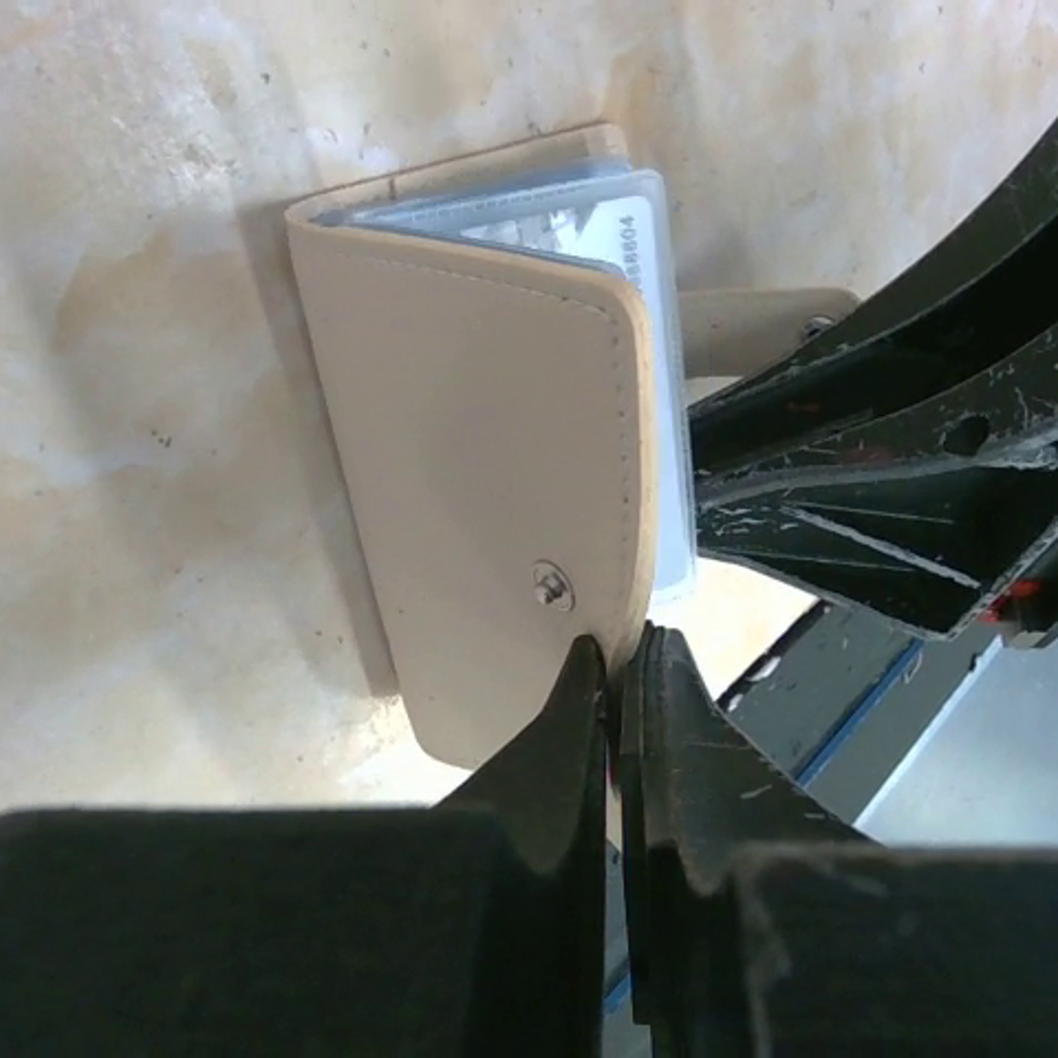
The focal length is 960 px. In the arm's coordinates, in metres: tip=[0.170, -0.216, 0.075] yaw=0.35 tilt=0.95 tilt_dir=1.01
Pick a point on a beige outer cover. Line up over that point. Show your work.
Beige outer cover: pixel (479, 342)
Spot straight below the gripper: (397, 552)
Error right in the image ≈ -0.015 m, after correcting for the viewing angle (in raw pixels, the point is right of the landing spot)
Error up in the image ≈ 0.048 m
Image right, in the arm's axes = (cos(yaw), sin(yaw)) = (cos(0.35), sin(0.35)) = (0.939, 0.343)
Image up, in the arm's axes = (-sin(yaw), cos(yaw)) = (-0.343, 0.939)
Move = error right × image right + error up × image up = -0.015 × (0.939, 0.343) + 0.048 × (-0.343, 0.939) = (-0.031, 0.040) m
Goal = tip + move = (0.170, -0.216) + (-0.031, 0.040) = (0.139, -0.176) m
Length of the move = √((-0.031)² + 0.040²) = 0.051 m
Lined up to begin with (within 0.02 m)? 0.051 ≥ 0.02, so no
